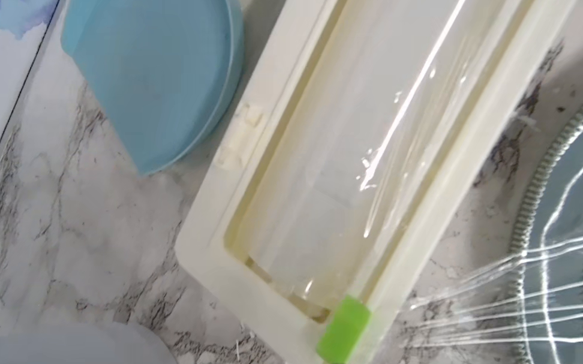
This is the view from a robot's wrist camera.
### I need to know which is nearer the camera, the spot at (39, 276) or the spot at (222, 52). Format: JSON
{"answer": "spot at (222, 52)"}

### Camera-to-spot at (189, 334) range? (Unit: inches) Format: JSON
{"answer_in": 10.7}

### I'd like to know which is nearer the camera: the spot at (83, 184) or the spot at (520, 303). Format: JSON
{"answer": "spot at (520, 303)"}

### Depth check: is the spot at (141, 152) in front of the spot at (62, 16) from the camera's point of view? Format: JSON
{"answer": true}

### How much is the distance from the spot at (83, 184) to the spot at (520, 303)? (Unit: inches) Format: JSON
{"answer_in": 11.7}

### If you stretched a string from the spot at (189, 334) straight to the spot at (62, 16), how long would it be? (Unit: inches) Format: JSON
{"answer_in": 10.5}

